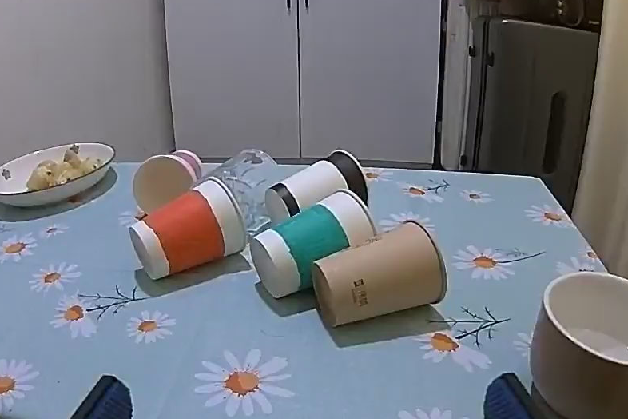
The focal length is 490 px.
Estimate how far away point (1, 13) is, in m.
0.855
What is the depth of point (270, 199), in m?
0.498
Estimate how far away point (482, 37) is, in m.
1.212
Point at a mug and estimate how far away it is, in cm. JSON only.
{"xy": [591, 380], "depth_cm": 23.8}
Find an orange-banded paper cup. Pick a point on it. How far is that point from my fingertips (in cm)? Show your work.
Where the fingertips would meet: at (308, 388), depth ≈ 12.9 cm
Orange-banded paper cup: at (196, 229), depth ≈ 42.4 cm
Ahead = object depth − fingertip depth = 42.4 − 12.9 = 29.5 cm
Right of the fingertips ≈ -9.5 cm
Down from the fingertips ≈ -5.8 cm
Straight-line distance = √(ahead² + right² + down²) = √(29.5² + (-9.5)² + (-5.8)²) = 31.5 cm
